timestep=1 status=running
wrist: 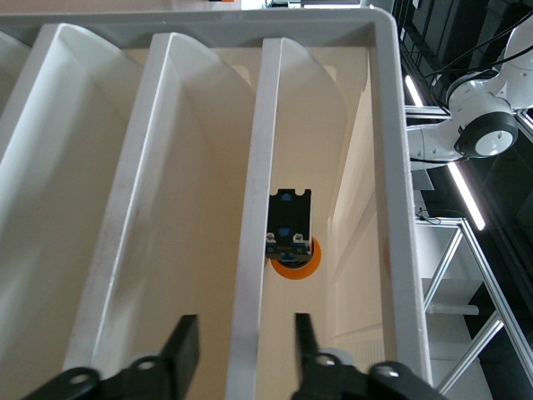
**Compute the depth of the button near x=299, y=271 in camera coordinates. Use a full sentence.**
Measured from the camera, the button near x=299, y=271 is 25.4 centimetres away.

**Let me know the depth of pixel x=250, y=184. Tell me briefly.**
In camera coordinates, pixel x=250, y=184 has a depth of 17.1 centimetres.

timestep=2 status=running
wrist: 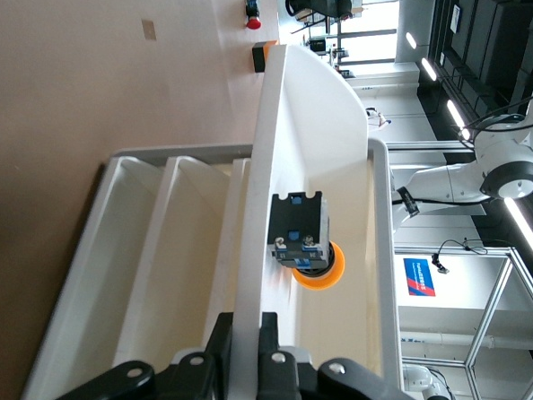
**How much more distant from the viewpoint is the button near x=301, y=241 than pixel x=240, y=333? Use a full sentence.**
The depth of the button near x=301, y=241 exceeds that of pixel x=240, y=333 by 5.7 centimetres.

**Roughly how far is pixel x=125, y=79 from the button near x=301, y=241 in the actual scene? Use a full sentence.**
The distance from pixel x=125, y=79 to the button near x=301, y=241 is 31.3 centimetres.

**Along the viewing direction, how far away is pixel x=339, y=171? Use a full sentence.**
Seen from the camera, pixel x=339, y=171 lies at a depth of 33.3 centimetres.

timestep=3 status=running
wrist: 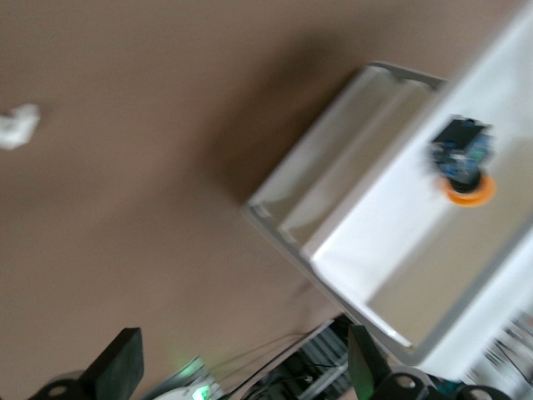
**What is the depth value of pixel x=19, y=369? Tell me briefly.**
Pixel x=19, y=369 lies at roughly 38.9 centimetres from the camera.

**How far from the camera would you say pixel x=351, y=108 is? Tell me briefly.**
Pixel x=351, y=108 appears at a camera distance of 46.5 centimetres.

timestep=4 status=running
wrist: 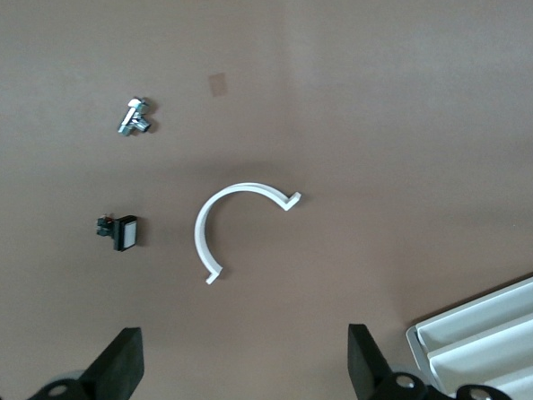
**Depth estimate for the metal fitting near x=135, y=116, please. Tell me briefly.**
The depth of the metal fitting near x=135, y=116 is 49.7 centimetres.

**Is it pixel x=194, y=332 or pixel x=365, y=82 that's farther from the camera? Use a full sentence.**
Of pixel x=194, y=332 and pixel x=365, y=82, the one with the larger depth is pixel x=194, y=332.

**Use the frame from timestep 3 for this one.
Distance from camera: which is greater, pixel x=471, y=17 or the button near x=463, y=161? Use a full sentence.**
Of pixel x=471, y=17 and the button near x=463, y=161, the more remote from the camera is pixel x=471, y=17.

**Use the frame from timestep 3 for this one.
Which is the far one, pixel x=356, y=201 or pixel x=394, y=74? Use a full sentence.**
Ranking pixel x=356, y=201 and pixel x=394, y=74 by depth, the farther comes out as pixel x=394, y=74.

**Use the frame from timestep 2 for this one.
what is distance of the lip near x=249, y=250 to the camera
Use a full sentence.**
In camera coordinates, the lip near x=249, y=250 has a depth of 16.2 centimetres.

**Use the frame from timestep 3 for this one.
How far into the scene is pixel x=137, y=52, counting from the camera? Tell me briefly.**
Measured from the camera, pixel x=137, y=52 is 30.3 centimetres away.

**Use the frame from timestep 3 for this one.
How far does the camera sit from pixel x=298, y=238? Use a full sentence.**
As far as I can tell, pixel x=298, y=238 is 43.0 centimetres from the camera.

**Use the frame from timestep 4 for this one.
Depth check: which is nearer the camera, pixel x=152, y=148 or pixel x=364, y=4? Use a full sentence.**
Between pixel x=152, y=148 and pixel x=364, y=4, the one that comes first in depth is pixel x=364, y=4.

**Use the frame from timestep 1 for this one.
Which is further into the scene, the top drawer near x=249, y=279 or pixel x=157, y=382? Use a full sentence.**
Out of the top drawer near x=249, y=279 and pixel x=157, y=382, the one further from the camera is the top drawer near x=249, y=279.

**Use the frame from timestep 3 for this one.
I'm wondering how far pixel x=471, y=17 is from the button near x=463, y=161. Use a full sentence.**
Pixel x=471, y=17 lies at a distance from the button near x=463, y=161 of about 45.2 centimetres.

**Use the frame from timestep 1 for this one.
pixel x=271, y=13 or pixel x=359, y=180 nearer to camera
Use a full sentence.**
Of pixel x=359, y=180 and pixel x=271, y=13, the one nearer the lens is pixel x=271, y=13.

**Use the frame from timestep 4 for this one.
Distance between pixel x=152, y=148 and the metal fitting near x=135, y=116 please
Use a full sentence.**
Taking depth into account, pixel x=152, y=148 and the metal fitting near x=135, y=116 are 5.0 centimetres apart.

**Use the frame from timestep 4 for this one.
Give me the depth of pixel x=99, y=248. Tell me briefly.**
The distance between the lens and pixel x=99, y=248 is 57.0 centimetres.

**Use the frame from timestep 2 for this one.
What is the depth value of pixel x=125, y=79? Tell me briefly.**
The image puts pixel x=125, y=79 at a depth of 39.7 centimetres.

